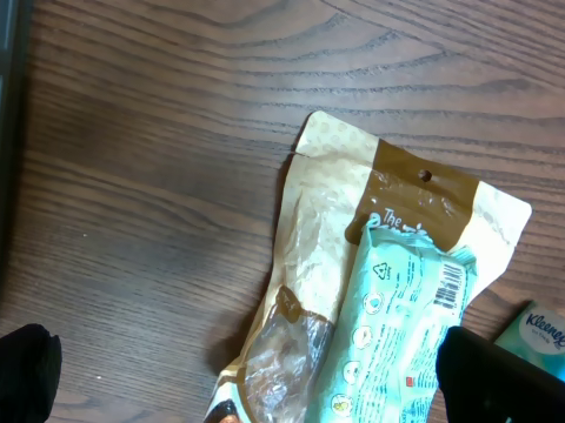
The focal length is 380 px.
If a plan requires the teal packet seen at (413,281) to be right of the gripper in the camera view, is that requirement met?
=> yes
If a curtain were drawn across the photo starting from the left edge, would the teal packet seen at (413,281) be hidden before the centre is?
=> no
